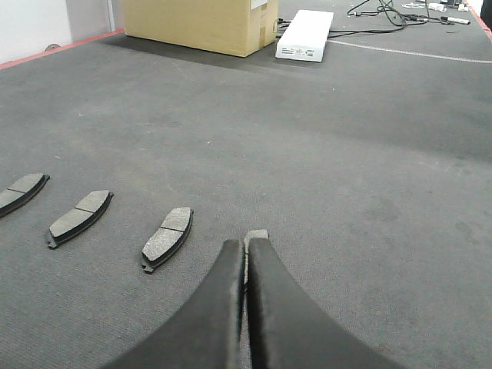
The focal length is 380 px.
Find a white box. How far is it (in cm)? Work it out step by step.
Location: (303, 41)
Edge pixels: (284, 33), (327, 37)
Span in the image = √((327 - 284)² + (37 - 33)²) = 43 px
Physical span ≈ 13.7 cm
Depth = focal length × physical span / span in the image = 380 × 13.7 / 43 = 121.1 cm
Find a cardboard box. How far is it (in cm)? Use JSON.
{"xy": [234, 27], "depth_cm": 111.3}
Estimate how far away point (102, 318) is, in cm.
38.1
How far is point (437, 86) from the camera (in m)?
1.005
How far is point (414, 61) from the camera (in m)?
1.188
